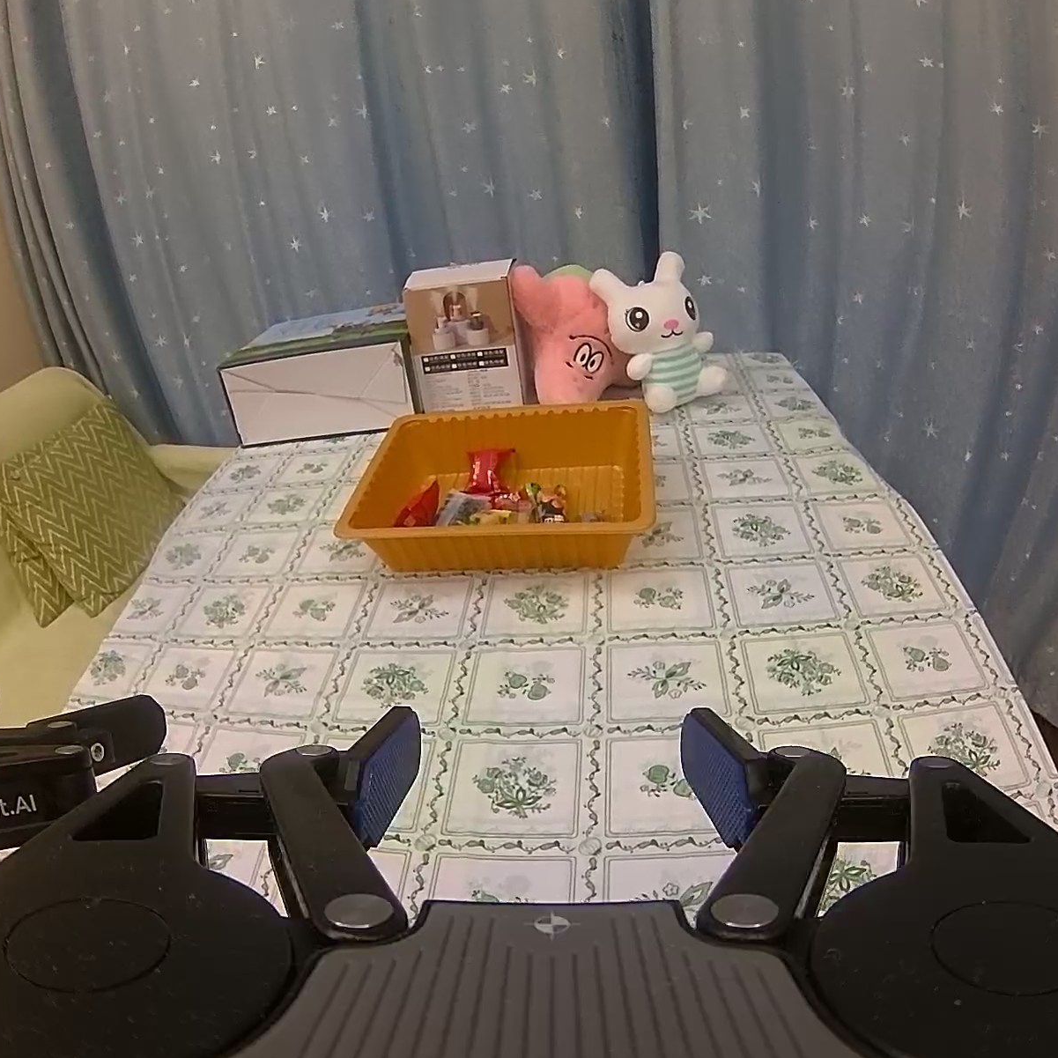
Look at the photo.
The pink plush at (564, 318) needs to end up where the orange plastic tray at (594, 448) is; how far left/right, up/down and forward/back should it go by the camera's axes? (Unit: m) Round it. Count right and up and forward as positive.

[0.03, -0.18, -0.10]

Does moving the orange plastic tray at (594, 448) to where the green cushion at (90, 505) is mean moving it farther from the camera or closer to the camera?

farther

In this wrist-camera shot, is the green cushion at (90, 505) to the right or the left of the pink plush?

left

Fingers open to 0.7 m. Is the orange plastic tray at (594, 448) narrow enough for them? True or false?

True

As seen in the frame, should the green cushion at (90, 505) be carried up or down to reach the pink plush?

up

